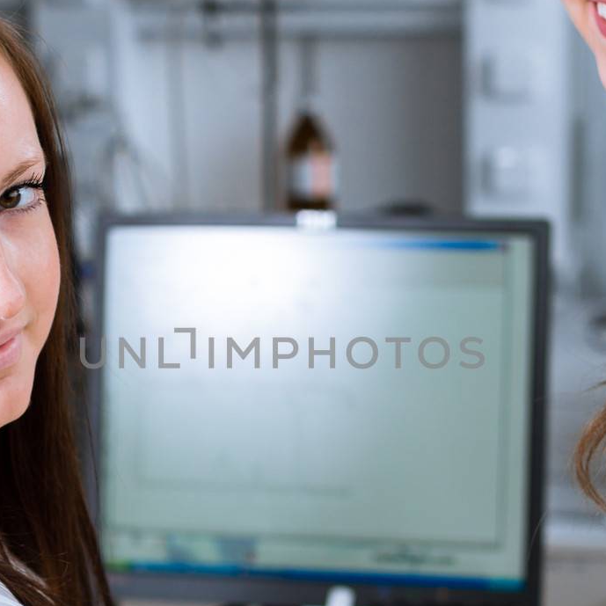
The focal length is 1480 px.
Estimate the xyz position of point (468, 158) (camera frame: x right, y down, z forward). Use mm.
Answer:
(340, -296, 3069)

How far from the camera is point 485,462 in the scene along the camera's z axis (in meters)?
1.34

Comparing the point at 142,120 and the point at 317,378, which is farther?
the point at 142,120

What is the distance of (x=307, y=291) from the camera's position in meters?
1.35

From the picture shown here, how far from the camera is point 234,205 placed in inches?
134

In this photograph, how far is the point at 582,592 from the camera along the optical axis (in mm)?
2126

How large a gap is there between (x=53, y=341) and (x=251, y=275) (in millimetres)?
404

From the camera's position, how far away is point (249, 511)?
1.37 metres

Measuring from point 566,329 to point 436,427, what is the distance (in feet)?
5.71

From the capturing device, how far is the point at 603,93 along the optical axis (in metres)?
2.93

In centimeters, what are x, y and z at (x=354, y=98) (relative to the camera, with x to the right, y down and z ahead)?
(12, -46, 335)

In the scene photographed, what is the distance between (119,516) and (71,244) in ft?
1.42

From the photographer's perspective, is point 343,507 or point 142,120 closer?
point 343,507

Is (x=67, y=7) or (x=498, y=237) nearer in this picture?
(x=498, y=237)

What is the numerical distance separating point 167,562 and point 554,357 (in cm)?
173

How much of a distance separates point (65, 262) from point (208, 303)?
389 mm

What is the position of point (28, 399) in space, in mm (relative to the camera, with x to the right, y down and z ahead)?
(-158, 56, 851)

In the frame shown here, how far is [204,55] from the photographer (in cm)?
338

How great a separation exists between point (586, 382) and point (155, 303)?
1511 millimetres

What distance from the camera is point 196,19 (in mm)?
3277

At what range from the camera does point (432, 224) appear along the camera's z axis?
1331 mm
